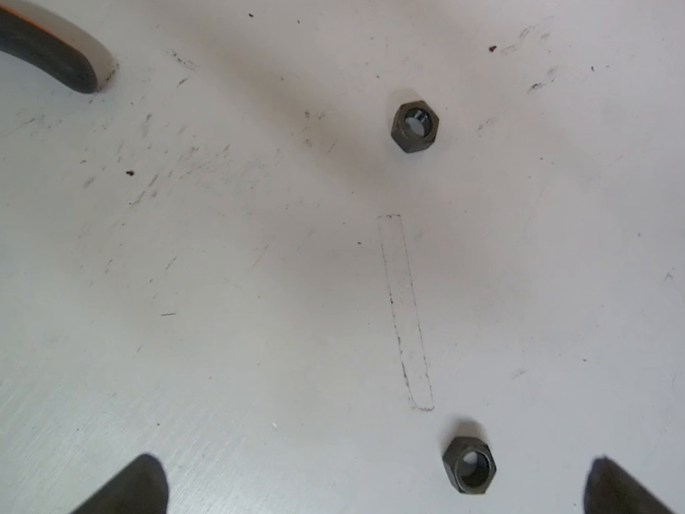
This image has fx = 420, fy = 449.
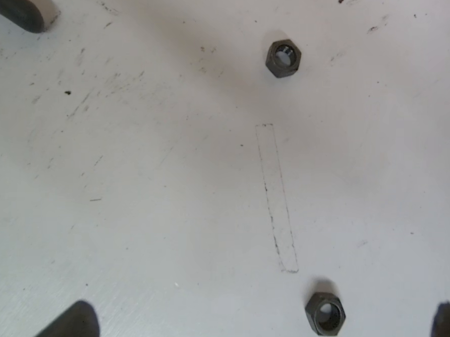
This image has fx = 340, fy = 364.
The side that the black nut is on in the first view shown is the right.
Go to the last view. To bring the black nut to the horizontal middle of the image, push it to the left.
